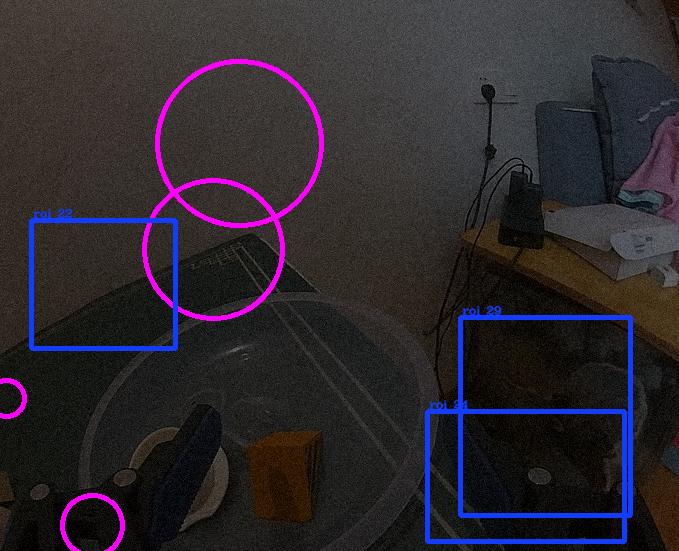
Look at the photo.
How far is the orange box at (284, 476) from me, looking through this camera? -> It's about 137mm away.
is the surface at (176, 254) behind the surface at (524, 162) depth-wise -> no
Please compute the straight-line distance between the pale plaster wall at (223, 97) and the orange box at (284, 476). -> About 536mm apart.
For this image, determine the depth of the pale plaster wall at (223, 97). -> Somewhere near 470mm.
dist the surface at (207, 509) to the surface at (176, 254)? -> approx 463mm
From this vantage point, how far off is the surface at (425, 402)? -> Looks like 150mm.
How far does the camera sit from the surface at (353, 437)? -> Close to 175mm.
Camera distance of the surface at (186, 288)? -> The surface at (186, 288) sits about 414mm away.
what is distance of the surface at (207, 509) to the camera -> Maybe 134mm.
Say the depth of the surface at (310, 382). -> 222mm from the camera.
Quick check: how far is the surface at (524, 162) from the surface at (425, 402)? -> approx 837mm
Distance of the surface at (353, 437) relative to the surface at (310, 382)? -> It's about 58mm.
